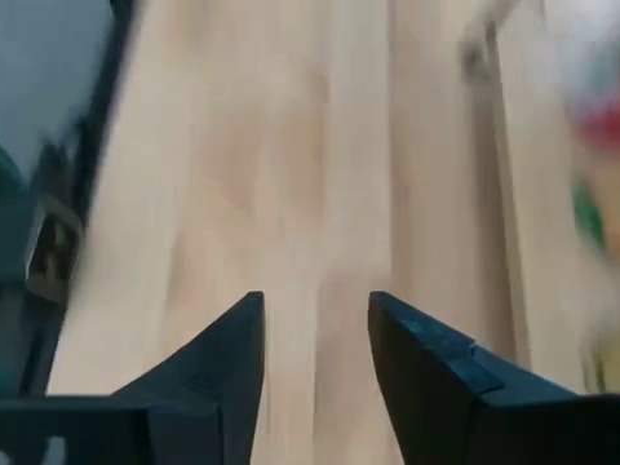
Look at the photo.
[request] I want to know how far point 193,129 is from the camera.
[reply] 290 millimeters
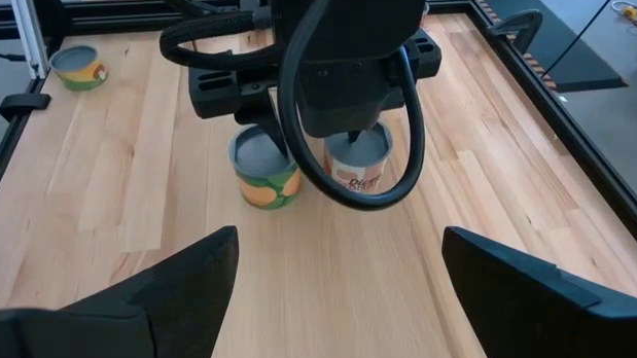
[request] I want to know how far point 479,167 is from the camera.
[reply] 434 millimeters
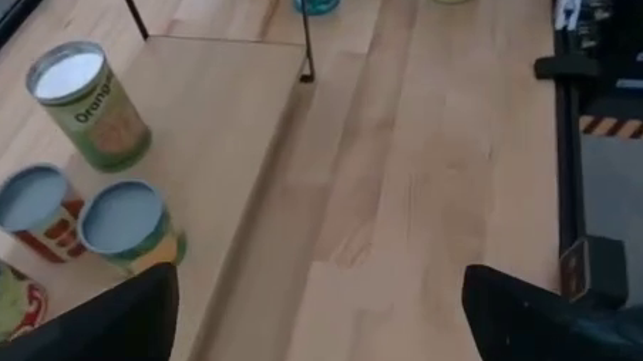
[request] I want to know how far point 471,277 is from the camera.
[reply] 107 millimeters
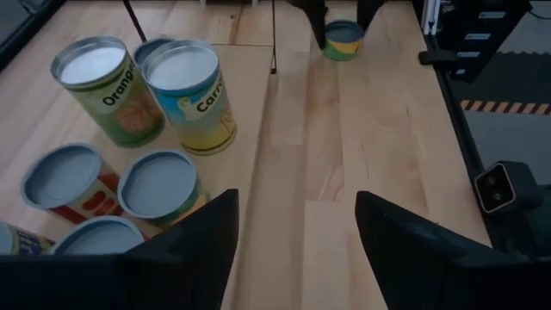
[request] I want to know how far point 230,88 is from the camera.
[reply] 367 millimeters
